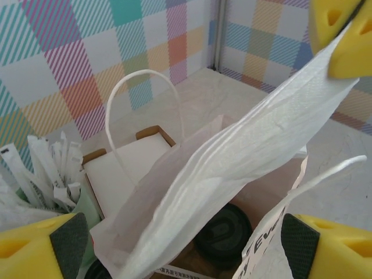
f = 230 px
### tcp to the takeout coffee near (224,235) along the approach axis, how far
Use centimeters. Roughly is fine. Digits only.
17

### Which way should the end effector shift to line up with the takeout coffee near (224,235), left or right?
right

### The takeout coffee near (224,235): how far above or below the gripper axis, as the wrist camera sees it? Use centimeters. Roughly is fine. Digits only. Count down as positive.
20

